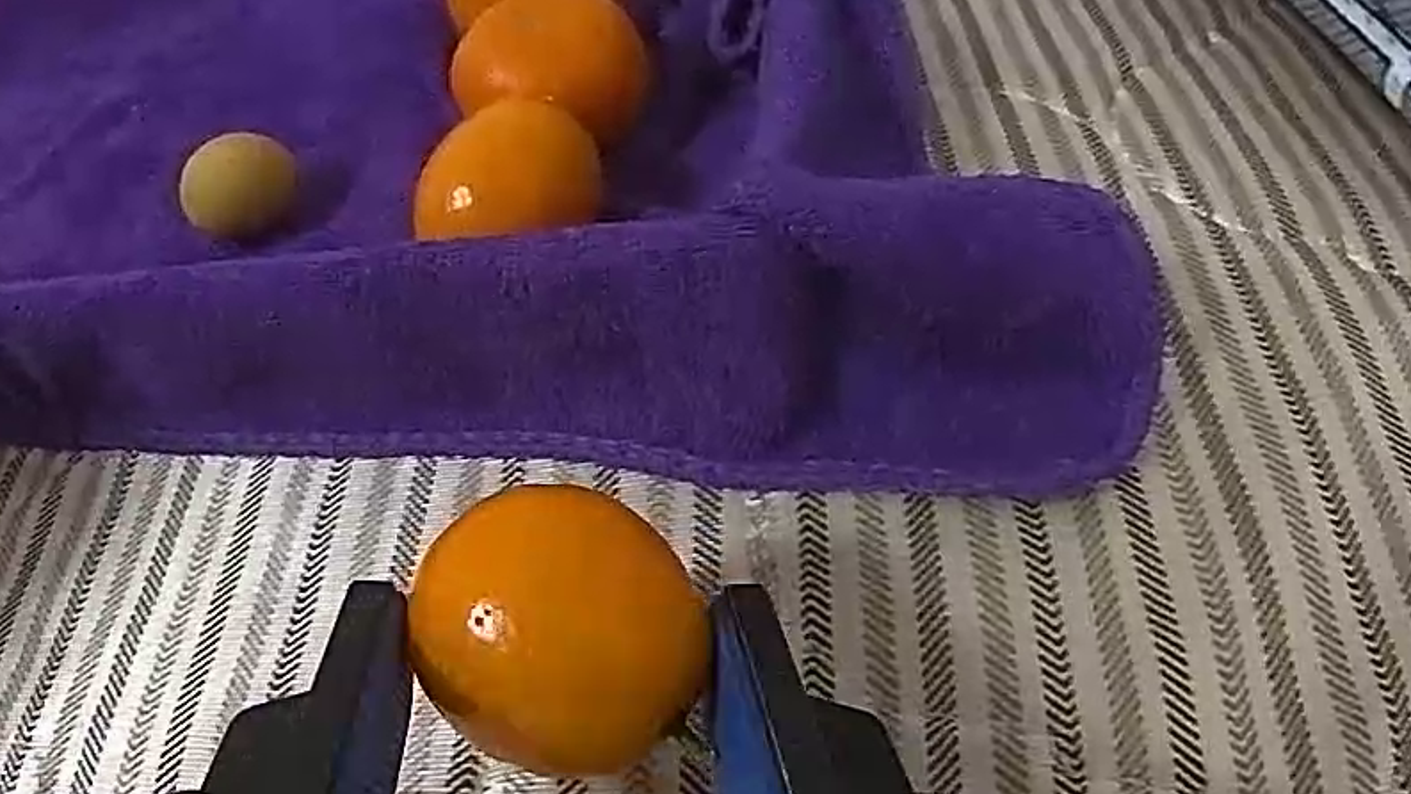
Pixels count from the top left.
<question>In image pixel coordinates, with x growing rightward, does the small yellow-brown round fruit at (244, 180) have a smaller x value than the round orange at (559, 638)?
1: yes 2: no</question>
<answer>1: yes</answer>
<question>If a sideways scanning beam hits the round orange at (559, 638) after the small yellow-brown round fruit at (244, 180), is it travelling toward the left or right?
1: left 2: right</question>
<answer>2: right</answer>
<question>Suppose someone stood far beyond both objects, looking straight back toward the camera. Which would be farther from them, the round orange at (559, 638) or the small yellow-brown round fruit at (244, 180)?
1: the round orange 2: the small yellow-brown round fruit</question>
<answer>1: the round orange</answer>
